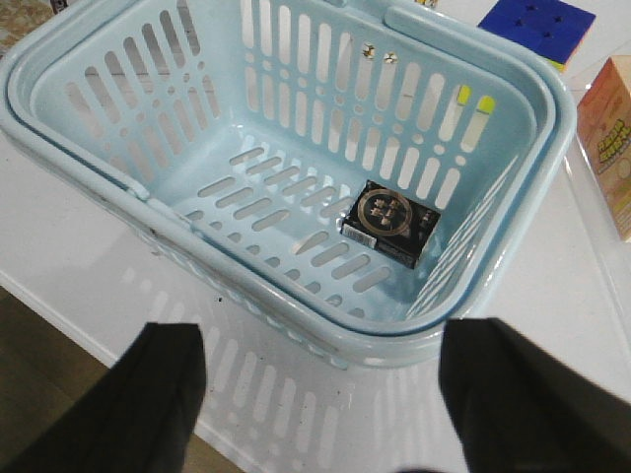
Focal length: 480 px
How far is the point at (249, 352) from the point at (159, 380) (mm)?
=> About 320 mm, straight-line.
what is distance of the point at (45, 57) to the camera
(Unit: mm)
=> 312 mm from the camera.
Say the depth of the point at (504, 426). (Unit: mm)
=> About 80 mm.
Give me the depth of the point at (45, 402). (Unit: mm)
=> The point at (45, 402) sits about 1152 mm away.
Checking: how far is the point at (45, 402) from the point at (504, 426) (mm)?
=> Estimated: 1316 mm.
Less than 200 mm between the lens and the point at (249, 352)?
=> nope
